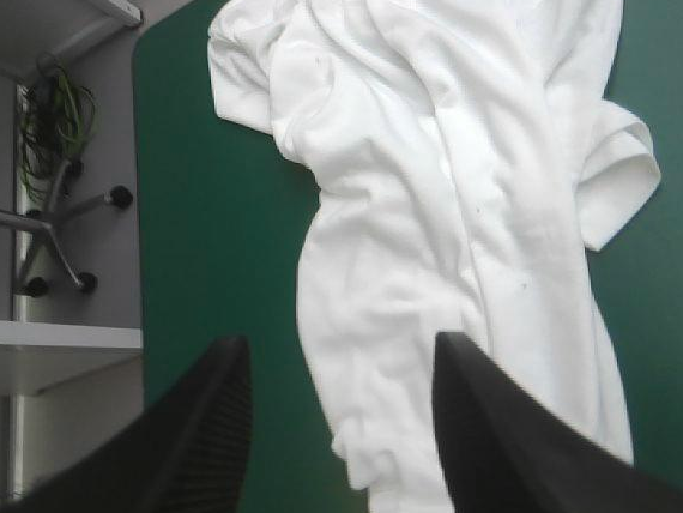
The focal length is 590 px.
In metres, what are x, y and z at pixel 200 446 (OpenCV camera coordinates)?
(-0.020, 0.027, 0.085)

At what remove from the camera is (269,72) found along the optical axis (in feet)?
1.614

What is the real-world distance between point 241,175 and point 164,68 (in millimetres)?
171

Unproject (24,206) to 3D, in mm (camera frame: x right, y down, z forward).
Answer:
(-1178, -187, 2205)

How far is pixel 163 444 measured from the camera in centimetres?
8.0

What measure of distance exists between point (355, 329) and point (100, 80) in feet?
6.517

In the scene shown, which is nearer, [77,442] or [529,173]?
[529,173]

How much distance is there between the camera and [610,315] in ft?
1.130

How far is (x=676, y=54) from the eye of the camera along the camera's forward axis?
350mm

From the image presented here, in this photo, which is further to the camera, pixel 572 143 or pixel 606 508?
pixel 572 143

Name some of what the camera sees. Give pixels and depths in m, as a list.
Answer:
- T-shirt (463,179): 0.390 m

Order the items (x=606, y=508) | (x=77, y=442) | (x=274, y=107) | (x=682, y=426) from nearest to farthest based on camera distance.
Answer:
(x=606, y=508)
(x=682, y=426)
(x=274, y=107)
(x=77, y=442)

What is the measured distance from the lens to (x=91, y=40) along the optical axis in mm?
2095

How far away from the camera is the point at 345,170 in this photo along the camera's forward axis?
17.08 inches

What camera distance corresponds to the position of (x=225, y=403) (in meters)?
0.099

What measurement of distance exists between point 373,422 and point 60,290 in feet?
5.986

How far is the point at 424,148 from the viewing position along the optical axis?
408 millimetres

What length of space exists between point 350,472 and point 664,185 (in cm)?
25.9
